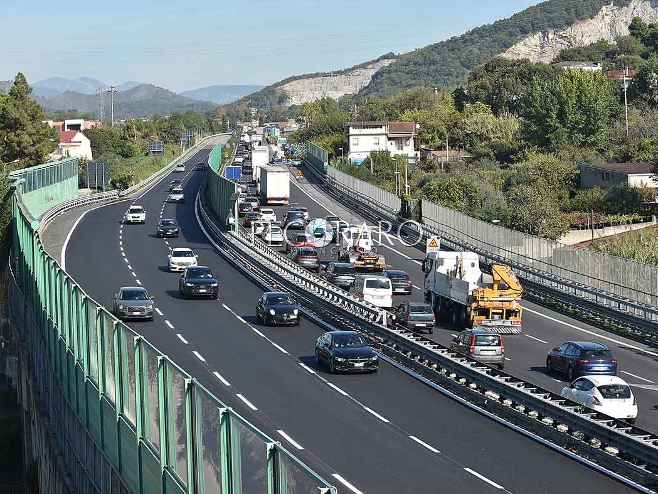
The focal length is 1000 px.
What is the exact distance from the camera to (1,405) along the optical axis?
179ft

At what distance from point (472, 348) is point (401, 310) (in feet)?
25.4

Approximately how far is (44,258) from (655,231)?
5264 cm

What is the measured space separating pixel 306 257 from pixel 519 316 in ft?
65.1

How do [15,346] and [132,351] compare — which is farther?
[15,346]

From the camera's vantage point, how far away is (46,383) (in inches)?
1171

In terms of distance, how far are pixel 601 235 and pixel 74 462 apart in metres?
62.3

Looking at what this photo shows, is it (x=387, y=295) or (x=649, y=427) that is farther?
(x=387, y=295)

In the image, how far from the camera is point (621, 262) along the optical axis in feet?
152

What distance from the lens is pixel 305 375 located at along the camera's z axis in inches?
1261

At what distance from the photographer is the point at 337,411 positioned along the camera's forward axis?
27374 millimetres

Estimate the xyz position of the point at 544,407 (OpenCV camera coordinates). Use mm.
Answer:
(5357, 3982, 24910)

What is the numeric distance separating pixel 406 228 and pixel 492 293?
112 feet

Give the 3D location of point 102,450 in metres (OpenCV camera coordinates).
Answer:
(-4.30, 3.86, 19.10)

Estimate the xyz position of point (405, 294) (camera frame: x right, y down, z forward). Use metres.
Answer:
(3.92, 2.44, 51.27)

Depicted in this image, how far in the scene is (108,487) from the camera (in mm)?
18939

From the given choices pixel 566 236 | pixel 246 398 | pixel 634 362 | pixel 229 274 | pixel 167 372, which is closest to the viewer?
pixel 167 372

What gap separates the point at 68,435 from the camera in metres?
24.1

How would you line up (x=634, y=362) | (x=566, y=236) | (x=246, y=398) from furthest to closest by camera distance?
(x=566, y=236) > (x=634, y=362) > (x=246, y=398)

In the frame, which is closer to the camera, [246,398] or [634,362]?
[246,398]

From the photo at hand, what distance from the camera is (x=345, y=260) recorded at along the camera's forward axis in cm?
5877

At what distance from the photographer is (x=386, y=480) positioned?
68.4 ft

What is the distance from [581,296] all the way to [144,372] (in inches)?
1376
